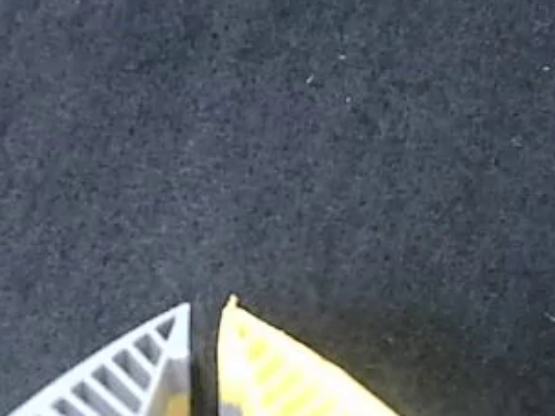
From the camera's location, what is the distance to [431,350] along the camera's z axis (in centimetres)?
14.0

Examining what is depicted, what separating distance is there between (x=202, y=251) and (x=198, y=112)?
0.081ft

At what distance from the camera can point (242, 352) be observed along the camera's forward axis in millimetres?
118

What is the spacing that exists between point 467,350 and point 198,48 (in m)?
0.070

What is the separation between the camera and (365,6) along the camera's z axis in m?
0.149

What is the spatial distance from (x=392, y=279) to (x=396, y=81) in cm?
3.5

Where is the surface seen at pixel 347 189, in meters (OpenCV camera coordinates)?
(0.012, -0.003, 0.144)

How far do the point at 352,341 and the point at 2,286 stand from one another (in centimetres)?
6.1

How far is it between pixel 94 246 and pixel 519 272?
0.237 feet

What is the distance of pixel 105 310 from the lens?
0.464 feet

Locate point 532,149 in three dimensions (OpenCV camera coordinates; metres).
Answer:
(0.043, -0.010, 0.145)

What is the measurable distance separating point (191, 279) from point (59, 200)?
27 millimetres

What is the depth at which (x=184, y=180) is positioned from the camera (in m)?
0.144

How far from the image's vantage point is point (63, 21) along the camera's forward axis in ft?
0.488

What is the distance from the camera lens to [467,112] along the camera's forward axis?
14.6cm

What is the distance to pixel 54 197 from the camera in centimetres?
14.4

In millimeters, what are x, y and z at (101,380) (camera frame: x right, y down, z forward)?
(-24, 23, 112)

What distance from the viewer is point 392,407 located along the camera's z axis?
0.139 meters
